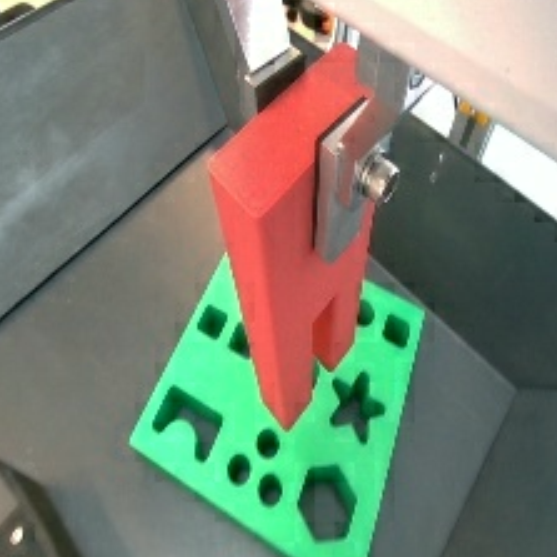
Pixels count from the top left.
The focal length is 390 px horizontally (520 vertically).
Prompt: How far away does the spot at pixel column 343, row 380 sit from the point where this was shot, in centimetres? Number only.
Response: 39.5

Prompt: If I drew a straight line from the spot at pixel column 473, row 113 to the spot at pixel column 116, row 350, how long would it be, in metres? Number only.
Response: 0.456

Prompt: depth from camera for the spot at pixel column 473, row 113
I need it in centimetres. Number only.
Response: 42.3

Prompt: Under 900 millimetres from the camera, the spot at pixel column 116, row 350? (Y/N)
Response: Y

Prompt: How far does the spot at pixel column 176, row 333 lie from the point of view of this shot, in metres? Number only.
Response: 0.474

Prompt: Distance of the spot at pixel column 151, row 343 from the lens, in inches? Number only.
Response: 18.4

